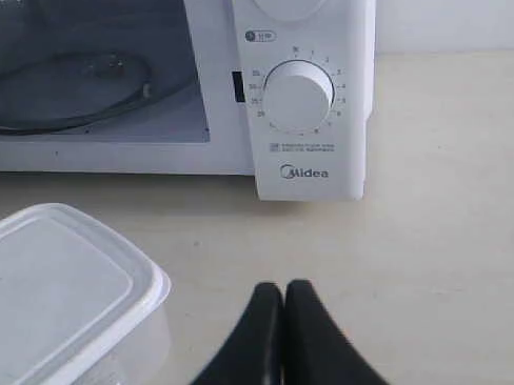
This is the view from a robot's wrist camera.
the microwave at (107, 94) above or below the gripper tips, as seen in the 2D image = above
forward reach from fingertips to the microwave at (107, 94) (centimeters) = 37.2
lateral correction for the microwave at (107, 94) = left
